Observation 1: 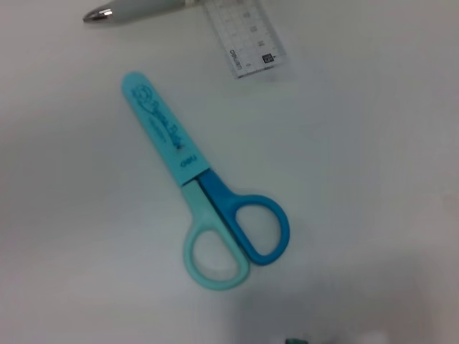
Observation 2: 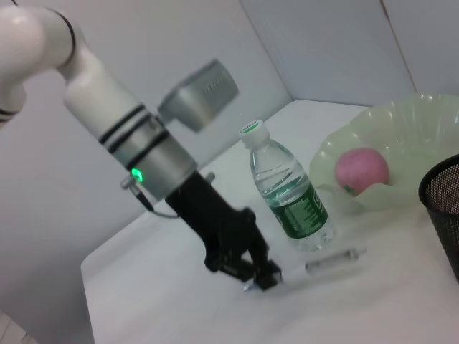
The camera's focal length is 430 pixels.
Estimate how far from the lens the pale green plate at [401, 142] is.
About 24.9 inches
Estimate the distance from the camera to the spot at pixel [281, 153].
About 19.8 inches
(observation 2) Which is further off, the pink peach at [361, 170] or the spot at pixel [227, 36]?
The spot at pixel [227, 36]
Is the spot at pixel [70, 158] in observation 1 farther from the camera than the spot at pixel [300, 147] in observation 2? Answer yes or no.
No
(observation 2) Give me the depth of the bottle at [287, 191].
About 20.0 inches
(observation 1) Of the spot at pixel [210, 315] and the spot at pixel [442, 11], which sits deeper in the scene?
The spot at pixel [442, 11]
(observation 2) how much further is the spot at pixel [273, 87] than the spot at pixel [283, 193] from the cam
About 20.2 inches
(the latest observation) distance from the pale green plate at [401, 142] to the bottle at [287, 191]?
About 9.0 inches
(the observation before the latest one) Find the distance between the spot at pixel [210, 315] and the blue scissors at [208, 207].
About 2.0 inches
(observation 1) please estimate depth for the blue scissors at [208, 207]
About 8.3 inches
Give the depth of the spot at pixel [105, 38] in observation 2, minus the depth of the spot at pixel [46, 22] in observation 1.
24.0 inches
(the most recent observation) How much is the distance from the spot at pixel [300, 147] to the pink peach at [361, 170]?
About 10.3 inches
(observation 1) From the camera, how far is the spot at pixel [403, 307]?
About 8.1 inches
